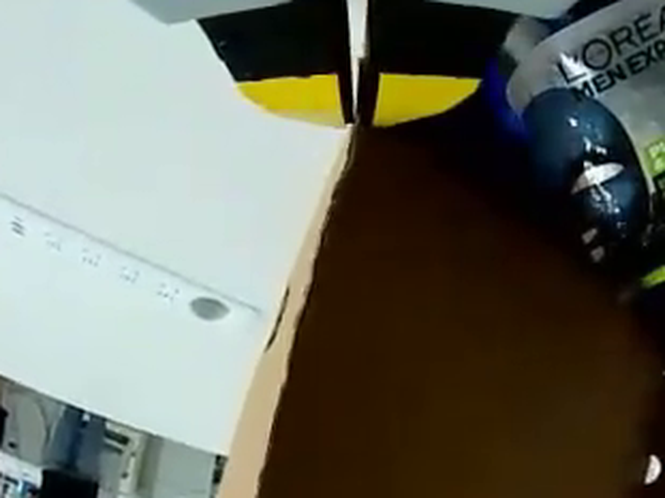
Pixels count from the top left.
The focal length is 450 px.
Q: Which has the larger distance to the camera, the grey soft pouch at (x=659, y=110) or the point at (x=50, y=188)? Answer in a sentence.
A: Of the grey soft pouch at (x=659, y=110) and the point at (x=50, y=188), the camera is farther from the point at (x=50, y=188).
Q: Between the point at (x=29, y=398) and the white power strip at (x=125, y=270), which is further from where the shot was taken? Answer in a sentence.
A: Between the white power strip at (x=125, y=270) and the point at (x=29, y=398), the greater distance from the camera belongs to the point at (x=29, y=398).
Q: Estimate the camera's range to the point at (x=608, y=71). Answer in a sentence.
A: The point at (x=608, y=71) sits 5.1 in from the camera.
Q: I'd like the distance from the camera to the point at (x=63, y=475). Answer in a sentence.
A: The depth at the point at (x=63, y=475) is 77.4 in.
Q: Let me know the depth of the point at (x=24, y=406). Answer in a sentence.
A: Relative to the camera, the point at (x=24, y=406) sits at a depth of 85.7 in.
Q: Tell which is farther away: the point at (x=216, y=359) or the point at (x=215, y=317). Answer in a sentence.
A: Of the point at (x=216, y=359) and the point at (x=215, y=317), the more distant from the viewpoint is the point at (x=216, y=359).
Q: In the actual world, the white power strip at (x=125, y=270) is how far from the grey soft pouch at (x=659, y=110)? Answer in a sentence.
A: From the white power strip at (x=125, y=270) to the grey soft pouch at (x=659, y=110) it is 16.4 in.
